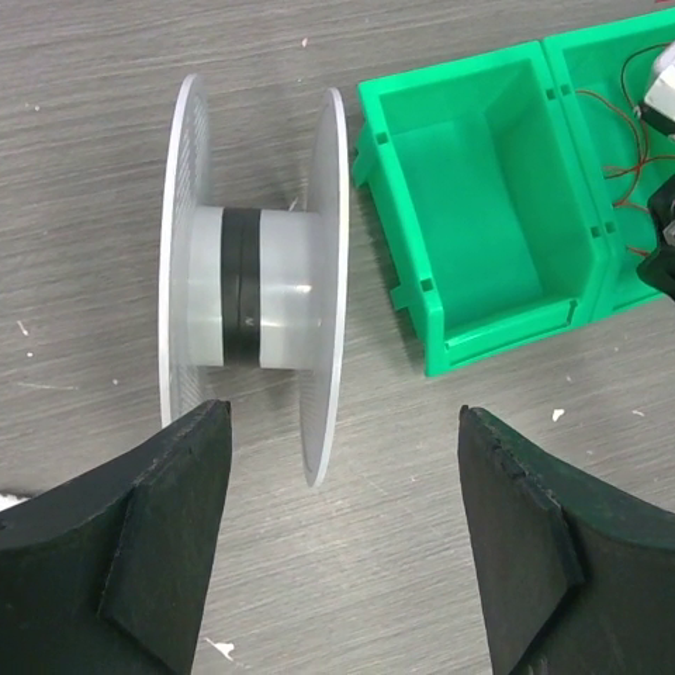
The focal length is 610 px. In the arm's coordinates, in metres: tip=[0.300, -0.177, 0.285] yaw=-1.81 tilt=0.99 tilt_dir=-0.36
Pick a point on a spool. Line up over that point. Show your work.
Spool: pixel (251, 260)
Spot straight below the gripper: (280, 409)
Offset right in the image ≈ -0.022 m
Offset up in the image ≈ 0.068 m
Image right, in the arm's axes = (cos(yaw), sin(yaw)) = (cos(-1.81), sin(-1.81)) = (-0.237, -0.972)
Image up, in the arm's axes = (-sin(yaw), cos(yaw)) = (0.972, -0.237)
Move = offset right * image right + offset up * image up = -0.022 * (-0.237, -0.972) + 0.068 * (0.972, -0.237) = (0.071, 0.005) m
Target = tip + move = (0.300, -0.177) + (0.071, 0.005) = (0.371, -0.172) m
Distance to move = sqrt(0.071^2 + 0.005^2) = 0.071 m
Lined up before moving (within 0.02 m)? 0.071 >= 0.02, so no
